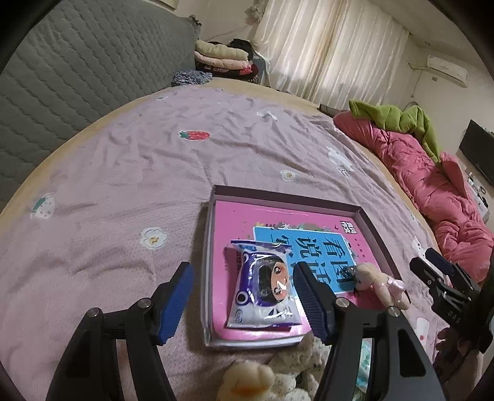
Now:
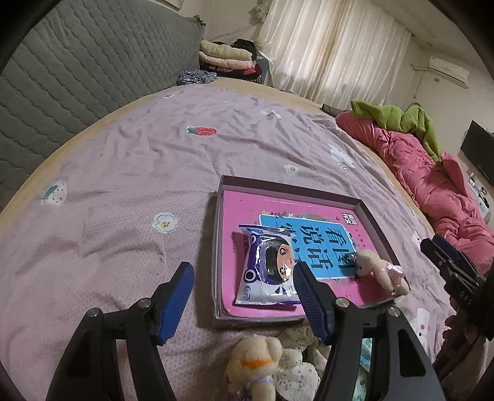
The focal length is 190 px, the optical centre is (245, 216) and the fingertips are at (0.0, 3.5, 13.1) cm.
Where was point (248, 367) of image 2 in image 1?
[238, 395]
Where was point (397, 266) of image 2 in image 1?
[398, 281]
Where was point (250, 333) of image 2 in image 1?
[243, 356]
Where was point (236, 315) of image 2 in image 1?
[228, 339]
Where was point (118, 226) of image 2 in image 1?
[106, 242]
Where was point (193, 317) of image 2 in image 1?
[183, 340]
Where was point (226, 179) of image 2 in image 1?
[219, 189]
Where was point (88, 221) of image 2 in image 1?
[76, 237]
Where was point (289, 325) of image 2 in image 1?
[283, 348]
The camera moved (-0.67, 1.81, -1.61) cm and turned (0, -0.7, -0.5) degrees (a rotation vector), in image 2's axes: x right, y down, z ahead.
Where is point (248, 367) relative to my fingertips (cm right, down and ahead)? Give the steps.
Match in image 1: (238, 395)
Lens distortion: too large to triangulate
Depth ≈ 10.9 cm
Right of the camera ≈ 0.2 cm
Down from the camera ≈ 11.3 cm
From the fingertips = (right, down, depth) - fingertips = (0.2, 11.3, 10.9) - (0.0, 3.5, 13.1) = (0.2, 7.8, -2.2) cm
If I closed now, would that point be between the fingertips? no
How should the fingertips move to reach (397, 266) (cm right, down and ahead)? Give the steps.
Match in image 1: (398, 281)
Lens distortion: too large to triangulate
Depth ≈ 19.5 cm
Right of the camera ≈ 21.3 cm
Down from the camera ≈ 7.1 cm
From the fingertips = (right, down, depth) - fingertips = (21.3, 7.1, 19.5) - (0.0, 3.5, 13.1) = (21.3, 3.6, 6.4) cm
If I closed now, would that point be between the fingertips? no
